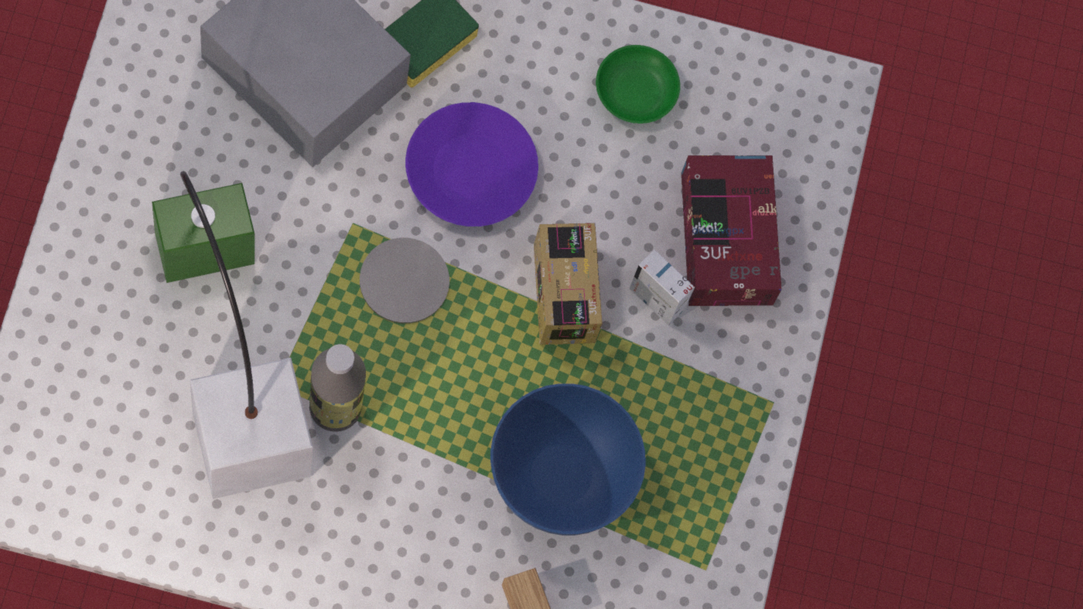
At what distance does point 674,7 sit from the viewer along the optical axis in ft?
14.158

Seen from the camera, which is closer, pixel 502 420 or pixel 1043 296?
pixel 502 420

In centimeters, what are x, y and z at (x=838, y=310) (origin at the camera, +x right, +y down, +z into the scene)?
(44.0, 0.9, 418.6)

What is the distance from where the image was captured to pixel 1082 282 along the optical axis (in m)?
4.238

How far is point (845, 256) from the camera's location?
13.824ft

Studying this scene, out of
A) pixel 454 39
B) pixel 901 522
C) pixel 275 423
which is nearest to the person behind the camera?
pixel 275 423

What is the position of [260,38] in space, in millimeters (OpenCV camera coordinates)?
(-325, -308, 3259)

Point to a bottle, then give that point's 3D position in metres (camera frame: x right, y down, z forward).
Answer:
(336, 388), at (-0.223, 0.092, 3.079)

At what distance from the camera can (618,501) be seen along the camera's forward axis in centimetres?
318.8

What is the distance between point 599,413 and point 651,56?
461 millimetres

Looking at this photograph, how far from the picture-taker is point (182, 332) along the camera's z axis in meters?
3.237

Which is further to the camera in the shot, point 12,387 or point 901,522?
point 901,522

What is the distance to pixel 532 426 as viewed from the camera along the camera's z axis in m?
3.220

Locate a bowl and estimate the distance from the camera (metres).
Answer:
[637, 83], 3.385 metres

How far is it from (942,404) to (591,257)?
1084 millimetres

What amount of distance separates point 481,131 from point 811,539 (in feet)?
3.344

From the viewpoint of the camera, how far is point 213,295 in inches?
128.12

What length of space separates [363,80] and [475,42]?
0.190m

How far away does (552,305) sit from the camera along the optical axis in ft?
10.534
